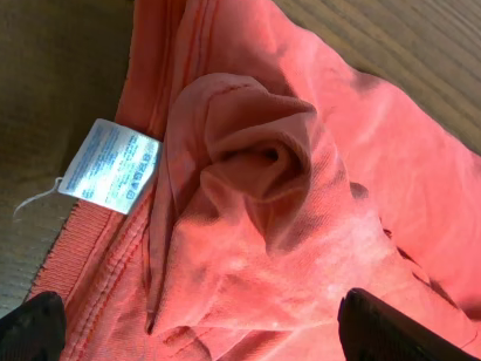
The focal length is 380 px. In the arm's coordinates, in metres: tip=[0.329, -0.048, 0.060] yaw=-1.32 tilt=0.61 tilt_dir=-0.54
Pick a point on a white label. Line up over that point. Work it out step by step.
White label: at (112, 167)
Going straight down, the gripper lands at: (129, 253)
Offset right in the picture: about -0.008 m
Offset up in the picture: about 0.035 m
Picture right, in the arm's axes = (cos(yaw), sin(yaw)) = (cos(-1.32), sin(-1.32)) = (0.248, -0.969)
Picture up, in the arm's axes = (-sin(yaw), cos(yaw)) = (0.969, 0.248)
Move = offset right * picture right + offset up * picture up = -0.008 * (0.248, -0.969) + 0.035 * (0.969, 0.248) = (0.032, 0.016) m
Target = tip + move = (0.329, -0.048) + (0.032, 0.016) = (0.361, -0.032) m
Distance to move = sqrt(0.032^2 + 0.016^2) = 0.036 m
Lined up before the move (within 0.02 m)? 0.036 >= 0.02, so no
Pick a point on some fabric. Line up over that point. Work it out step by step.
Fabric: at (318, 197)
Going straight down, the gripper lands at: (129, 253)
Offset right in the picture: about 0.060 m
Offset up in the picture: about 0.025 m
Picture right, in the arm's axes = (cos(yaw), sin(yaw)) = (cos(-1.32), sin(-1.32)) = (0.248, -0.969)
Picture up, in the arm's axes = (-sin(yaw), cos(yaw)) = (0.969, 0.248)
Move = offset right * picture right + offset up * picture up = 0.060 * (0.248, -0.969) + 0.025 * (0.969, 0.248) = (0.039, -0.052) m
Target = tip + move = (0.329, -0.048) + (0.039, -0.052) = (0.368, -0.100) m
Distance to move = sqrt(0.039^2 + (-0.052)^2) = 0.065 m
Lined up before the move (within 0.02 m)? 0.065 >= 0.02, so no
